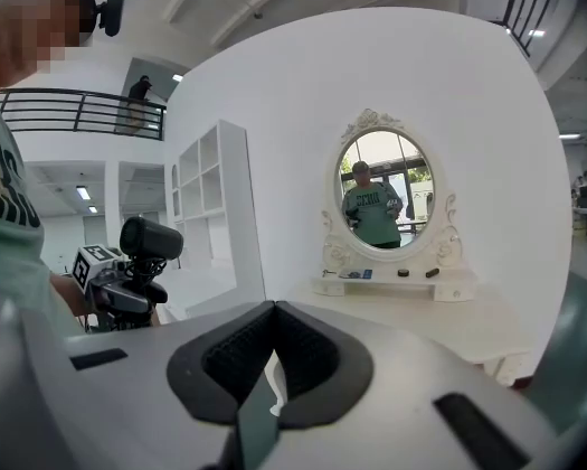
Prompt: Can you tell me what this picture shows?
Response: A wide-angle view past a dark gripper shows a cream dressing table with an oval mirror against a white wall, empty white shelves beside it, and a person in a green shirt holding a device at the left.

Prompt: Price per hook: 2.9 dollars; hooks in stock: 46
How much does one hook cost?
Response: One hook costs 2.9 dollars.

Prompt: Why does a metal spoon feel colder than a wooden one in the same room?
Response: Metal conducts heat away from your hand faster than wood does.

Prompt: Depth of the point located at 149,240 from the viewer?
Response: 22.6 cm

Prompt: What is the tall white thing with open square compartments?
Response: A shelving unit

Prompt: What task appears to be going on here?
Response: Someone seems to be using hand-held grippers near a dressing table with a few small items on it, though the exact task isn't clear.

